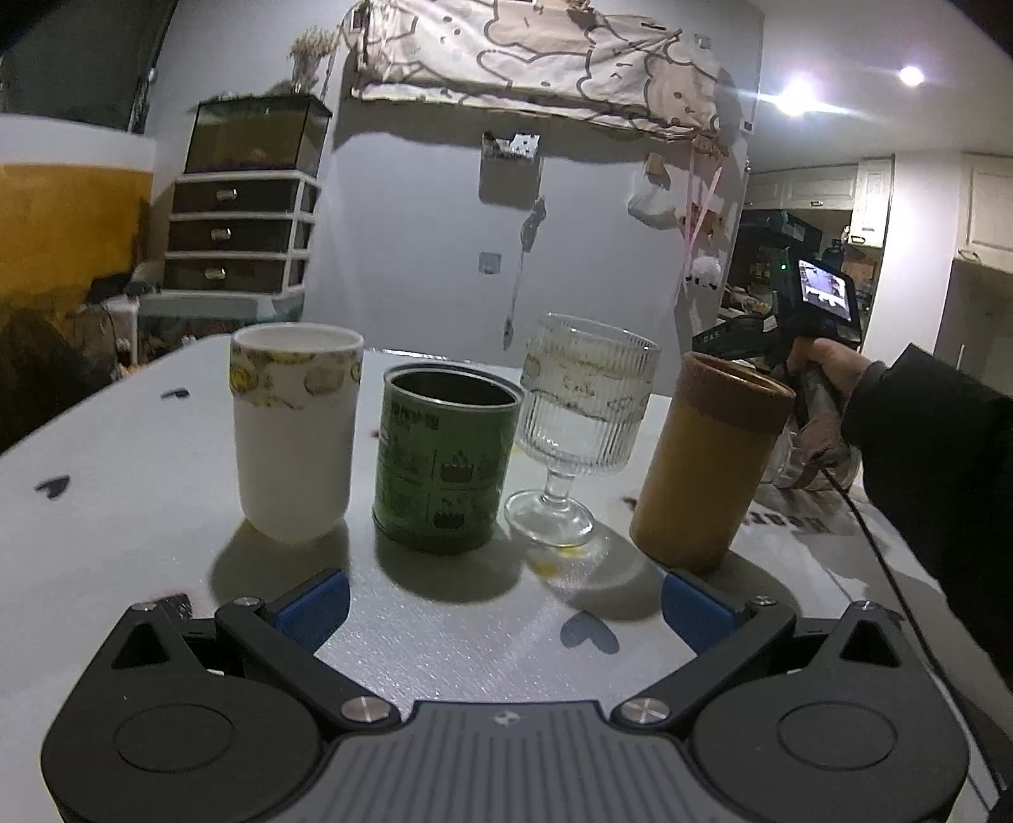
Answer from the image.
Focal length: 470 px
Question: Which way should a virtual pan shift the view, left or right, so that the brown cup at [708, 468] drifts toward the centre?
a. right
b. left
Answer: a.

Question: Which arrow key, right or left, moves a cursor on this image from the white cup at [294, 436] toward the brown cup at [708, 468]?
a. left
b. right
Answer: b.

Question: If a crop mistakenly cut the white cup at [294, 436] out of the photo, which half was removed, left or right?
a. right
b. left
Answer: b.

